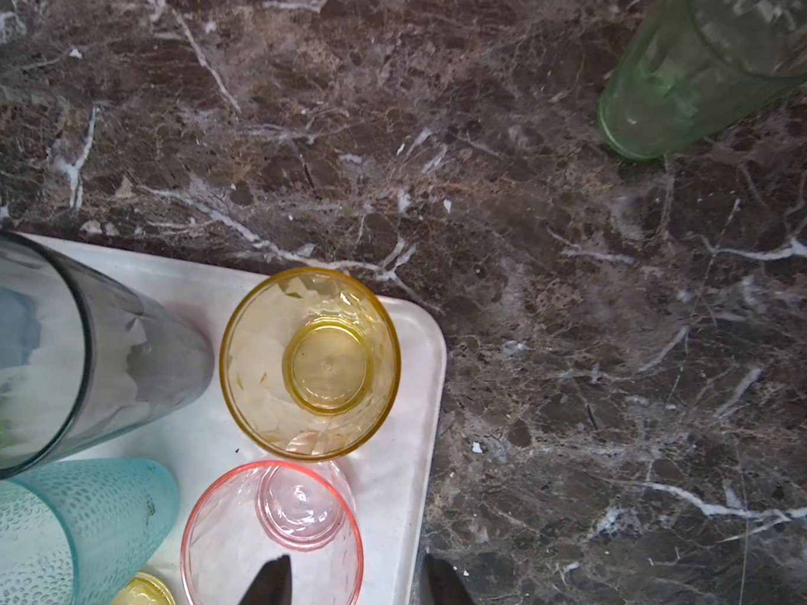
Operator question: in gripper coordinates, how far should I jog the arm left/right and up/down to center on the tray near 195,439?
11.1 cm to the left / 8.5 cm down.

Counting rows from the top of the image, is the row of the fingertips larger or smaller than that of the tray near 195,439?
Larger.

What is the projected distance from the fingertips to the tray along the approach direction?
~15.7 cm.

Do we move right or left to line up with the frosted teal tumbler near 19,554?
Left.

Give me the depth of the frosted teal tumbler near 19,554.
~20.9 cm.

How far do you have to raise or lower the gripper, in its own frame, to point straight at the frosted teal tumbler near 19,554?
9.5 cm down.

